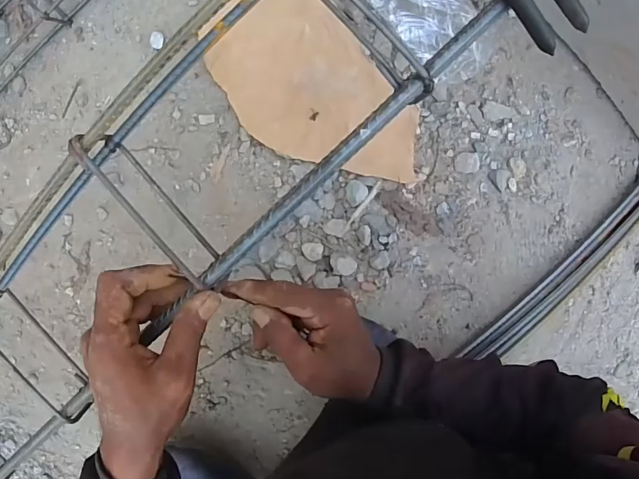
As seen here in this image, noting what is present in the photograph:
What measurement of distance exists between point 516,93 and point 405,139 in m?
0.16

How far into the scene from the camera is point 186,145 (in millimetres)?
533

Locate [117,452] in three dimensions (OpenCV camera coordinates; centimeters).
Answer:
(-12.7, 13.9, 25.7)

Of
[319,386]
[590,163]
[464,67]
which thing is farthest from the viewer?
[590,163]

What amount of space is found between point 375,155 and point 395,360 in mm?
263

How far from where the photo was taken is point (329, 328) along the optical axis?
0.33 metres

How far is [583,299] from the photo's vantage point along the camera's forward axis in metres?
0.56

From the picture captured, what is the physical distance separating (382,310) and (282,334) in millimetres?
260

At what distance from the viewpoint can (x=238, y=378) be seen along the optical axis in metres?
0.59

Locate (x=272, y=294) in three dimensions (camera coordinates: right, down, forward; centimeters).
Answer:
(-3.4, 3.9, 33.0)

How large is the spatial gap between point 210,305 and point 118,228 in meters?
0.33

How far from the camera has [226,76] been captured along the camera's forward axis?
1.695 feet

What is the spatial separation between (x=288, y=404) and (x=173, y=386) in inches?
14.10

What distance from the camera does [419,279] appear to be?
56.9 cm

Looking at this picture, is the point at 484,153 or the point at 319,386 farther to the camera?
the point at 484,153

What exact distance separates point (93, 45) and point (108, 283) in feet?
1.35

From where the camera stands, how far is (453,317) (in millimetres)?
570

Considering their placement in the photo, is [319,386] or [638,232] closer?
[319,386]

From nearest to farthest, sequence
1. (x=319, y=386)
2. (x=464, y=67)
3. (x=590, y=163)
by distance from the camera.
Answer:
1. (x=319, y=386)
2. (x=464, y=67)
3. (x=590, y=163)

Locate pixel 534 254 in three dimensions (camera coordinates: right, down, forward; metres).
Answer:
(0.281, 0.018, 0.556)

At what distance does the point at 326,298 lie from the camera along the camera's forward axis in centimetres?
33.2

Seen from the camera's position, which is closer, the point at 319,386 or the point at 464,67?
the point at 319,386

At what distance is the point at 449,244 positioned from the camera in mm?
564
